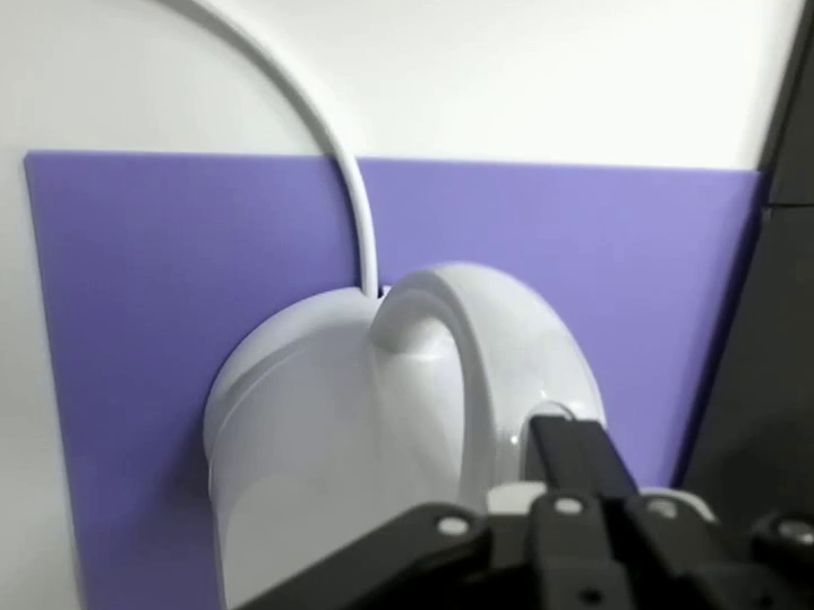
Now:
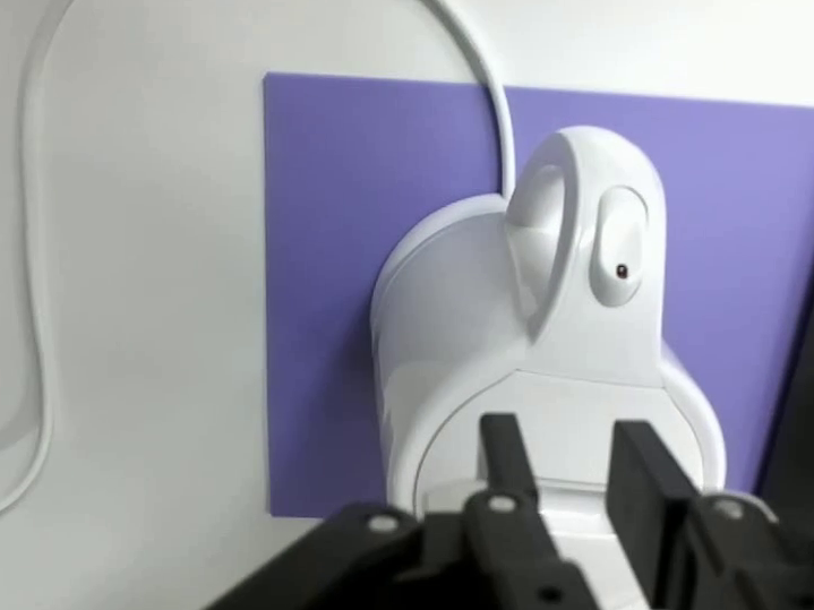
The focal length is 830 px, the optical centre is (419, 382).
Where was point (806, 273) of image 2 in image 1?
[705, 346]
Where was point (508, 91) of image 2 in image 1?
[362, 163]
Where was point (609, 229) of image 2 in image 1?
hidden
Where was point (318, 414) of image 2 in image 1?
[146, 551]
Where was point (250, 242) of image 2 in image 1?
[31, 363]
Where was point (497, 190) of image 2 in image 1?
[356, 284]
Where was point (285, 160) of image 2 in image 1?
[69, 260]
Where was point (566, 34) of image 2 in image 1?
[432, 93]
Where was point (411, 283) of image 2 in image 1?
[255, 434]
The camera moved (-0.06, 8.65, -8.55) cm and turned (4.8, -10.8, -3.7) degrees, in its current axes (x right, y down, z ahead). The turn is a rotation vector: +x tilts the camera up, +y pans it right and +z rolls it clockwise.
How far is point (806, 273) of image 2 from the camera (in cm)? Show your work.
Same point in image 1: (705, 346)
Lens distortion: small
With the camera's turn undone = (705, 346) rotated by (-4.8, 10.8, 3.7) degrees = (895, 441)
Disparity in y = 441 - 273 = 168 px
Pixels from centre = 441 - 382 = 59 px
Depth = (focal length · move down - pixels from centre · move ahead) / disparity = (830 · 8.65 - 59 · (-8.55)) / 168 = (7179.5 - (-504.45)) / 168 = 7683.95 / 168 = 45.7 cm
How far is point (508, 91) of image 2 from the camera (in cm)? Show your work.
Same point in image 1: (362, 163)
Lens distortion: small
With the camera's turn undone = (362, 163) rotated by (-4.8, 10.8, 3.7) degrees = (531, 237)
Disparity in y = 237 - 91 = 146 px
Pixels from centre = 237 - 382 = -145 px
Depth = (focal length · move down - pixels from centre · move ahead) / disparity = (830 · 8.65 - (-145) · (-8.55)) / 146 = (7179.5 - 1239.75) / 146 = 5939.75 / 146 = 40.7 cm
